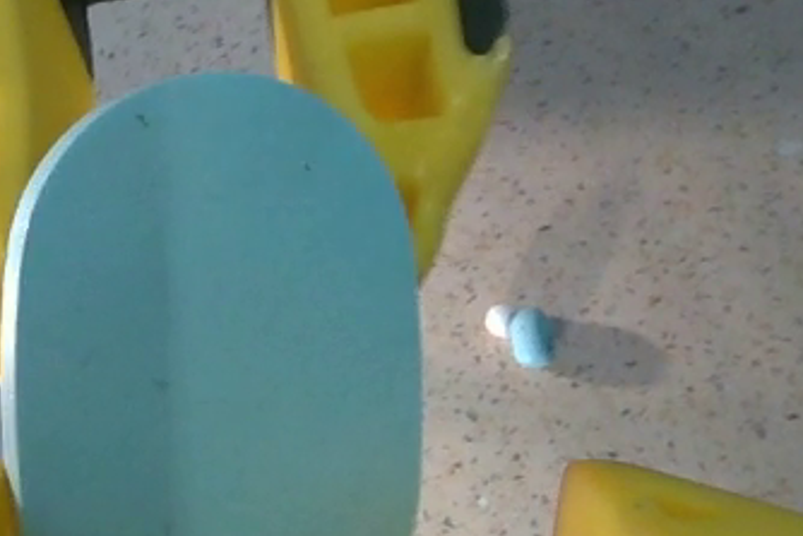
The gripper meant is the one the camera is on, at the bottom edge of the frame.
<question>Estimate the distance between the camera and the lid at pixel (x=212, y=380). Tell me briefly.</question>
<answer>Close to 3.5 in.</answer>
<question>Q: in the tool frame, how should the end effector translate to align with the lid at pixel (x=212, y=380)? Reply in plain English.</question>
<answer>0.3 in to the left and 0.5 in up in the gripper's own frame.</answer>
